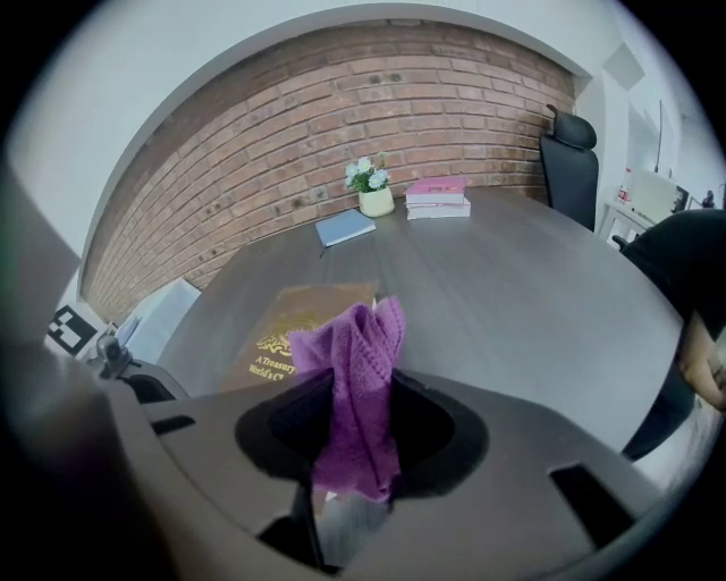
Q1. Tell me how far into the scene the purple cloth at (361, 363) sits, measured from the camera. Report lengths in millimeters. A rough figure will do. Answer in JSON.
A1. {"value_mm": 88}

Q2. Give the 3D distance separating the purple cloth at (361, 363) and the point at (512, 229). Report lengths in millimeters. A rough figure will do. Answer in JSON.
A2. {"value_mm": 456}

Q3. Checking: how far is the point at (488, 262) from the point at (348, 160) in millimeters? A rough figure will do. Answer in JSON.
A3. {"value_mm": 557}

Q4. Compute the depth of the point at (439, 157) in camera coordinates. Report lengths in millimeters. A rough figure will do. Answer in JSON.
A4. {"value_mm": 520}

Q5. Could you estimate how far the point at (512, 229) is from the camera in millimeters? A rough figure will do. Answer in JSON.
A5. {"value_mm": 312}

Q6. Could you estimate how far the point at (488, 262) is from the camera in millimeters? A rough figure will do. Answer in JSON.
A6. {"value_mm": 254}

